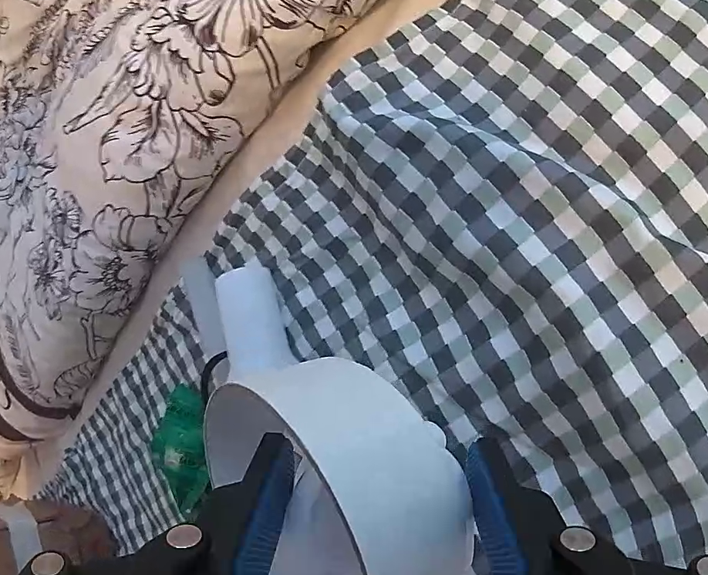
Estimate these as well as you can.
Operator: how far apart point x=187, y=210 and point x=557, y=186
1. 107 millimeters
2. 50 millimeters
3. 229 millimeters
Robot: 3.
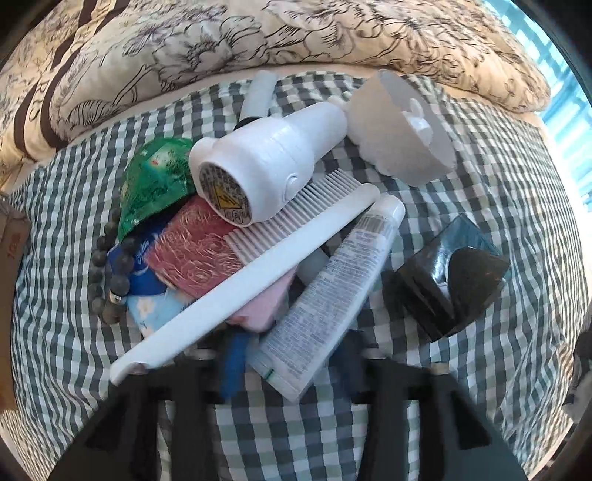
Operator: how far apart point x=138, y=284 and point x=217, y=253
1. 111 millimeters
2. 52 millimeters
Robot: 2.
